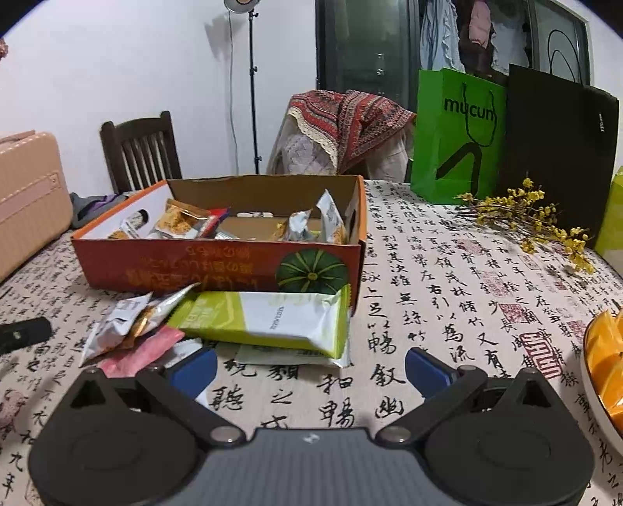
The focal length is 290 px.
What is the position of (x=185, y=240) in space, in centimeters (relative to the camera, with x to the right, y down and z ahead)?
(-10.7, -3.4, 22.6)

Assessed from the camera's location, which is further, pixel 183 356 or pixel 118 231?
pixel 118 231

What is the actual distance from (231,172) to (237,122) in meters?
0.37

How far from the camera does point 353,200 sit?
0.38 metres

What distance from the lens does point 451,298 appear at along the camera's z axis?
0.893 feet

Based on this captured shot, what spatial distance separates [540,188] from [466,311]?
15.31 inches

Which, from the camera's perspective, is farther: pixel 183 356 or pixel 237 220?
pixel 237 220

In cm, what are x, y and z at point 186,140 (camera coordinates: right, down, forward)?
(-63.6, -71.0, 123.8)

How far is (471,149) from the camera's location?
0.46 meters

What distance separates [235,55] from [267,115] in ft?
1.54

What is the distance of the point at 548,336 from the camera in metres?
0.21

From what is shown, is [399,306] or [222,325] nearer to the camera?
[222,325]

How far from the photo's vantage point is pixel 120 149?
0.73 m

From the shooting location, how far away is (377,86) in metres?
1.62

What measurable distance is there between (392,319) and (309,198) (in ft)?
0.81

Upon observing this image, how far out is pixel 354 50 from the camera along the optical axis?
1.48 meters

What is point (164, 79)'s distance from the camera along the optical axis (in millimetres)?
926

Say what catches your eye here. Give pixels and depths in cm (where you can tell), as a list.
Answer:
- orange cardboard box (202,268): 24.3 cm
- pink packet (145,350): 18.5 cm
- green-and-white pack (268,319): 20.6 cm
- black bag (561,156)
- green bag (455,135): 44.2 cm
